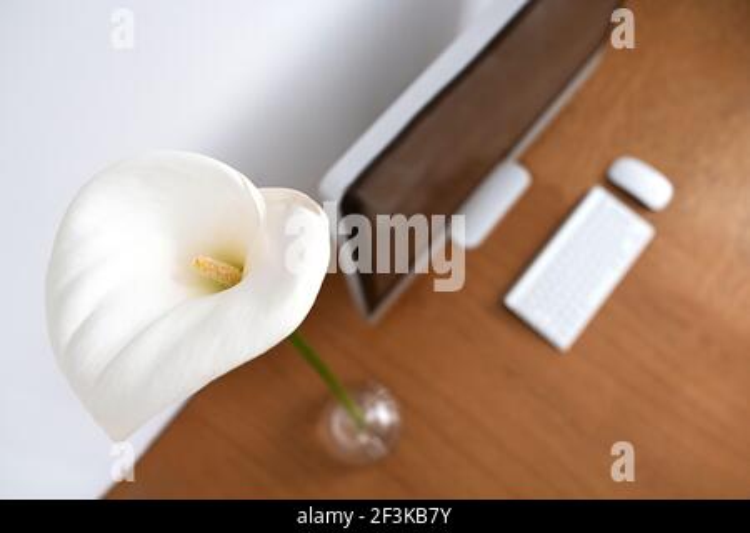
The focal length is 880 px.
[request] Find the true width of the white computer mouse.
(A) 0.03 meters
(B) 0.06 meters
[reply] (B) 0.06 meters
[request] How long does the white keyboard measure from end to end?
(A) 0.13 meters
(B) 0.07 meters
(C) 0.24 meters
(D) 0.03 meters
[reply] (C) 0.24 meters
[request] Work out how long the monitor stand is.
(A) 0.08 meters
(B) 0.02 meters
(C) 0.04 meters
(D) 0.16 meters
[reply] (D) 0.16 meters
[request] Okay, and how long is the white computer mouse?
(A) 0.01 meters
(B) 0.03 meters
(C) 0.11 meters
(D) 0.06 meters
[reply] (C) 0.11 meters
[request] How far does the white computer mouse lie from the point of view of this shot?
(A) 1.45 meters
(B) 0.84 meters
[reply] (A) 1.45 meters
